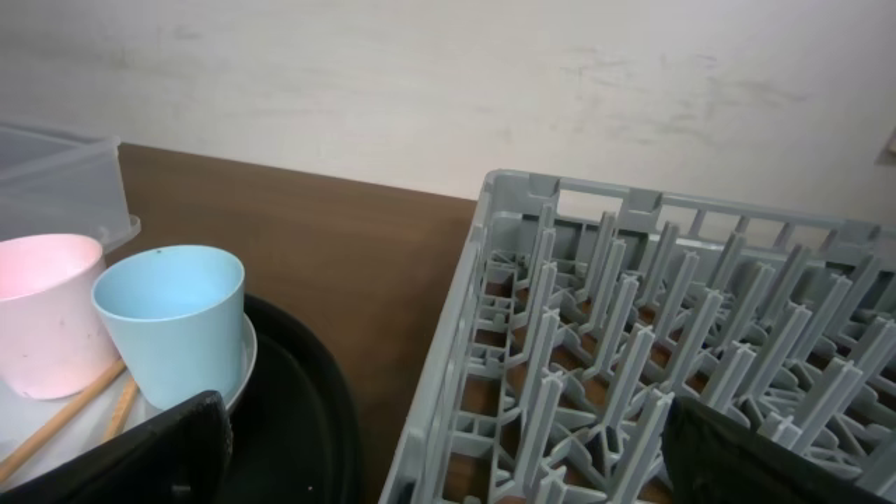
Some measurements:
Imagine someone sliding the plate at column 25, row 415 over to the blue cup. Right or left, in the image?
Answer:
Right
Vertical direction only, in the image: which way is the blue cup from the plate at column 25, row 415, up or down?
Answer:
Up
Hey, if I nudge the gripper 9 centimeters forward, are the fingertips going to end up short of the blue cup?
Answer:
Yes
